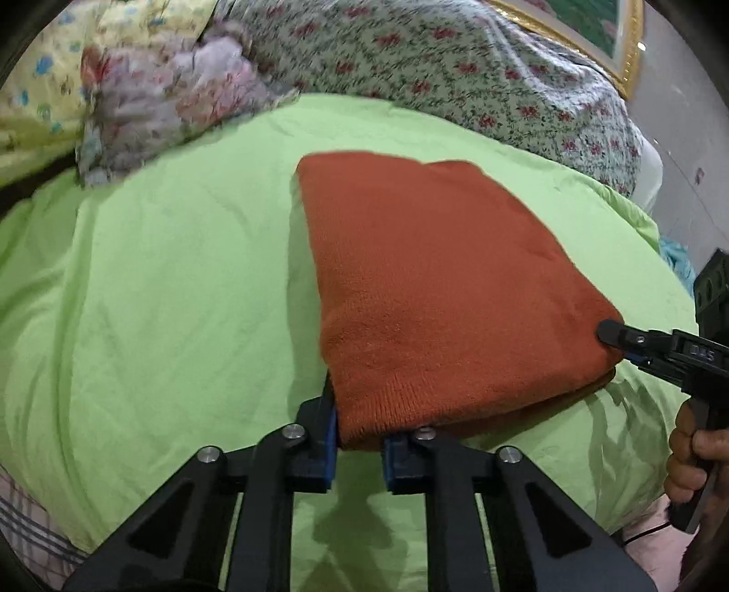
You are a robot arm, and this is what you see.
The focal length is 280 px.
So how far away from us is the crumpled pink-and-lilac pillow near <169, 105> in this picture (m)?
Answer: 0.281 m
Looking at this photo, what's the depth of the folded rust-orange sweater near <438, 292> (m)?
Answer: 0.145 m
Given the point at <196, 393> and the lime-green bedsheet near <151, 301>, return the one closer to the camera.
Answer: the point at <196, 393>
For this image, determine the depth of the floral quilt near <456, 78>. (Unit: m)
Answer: 0.443 m
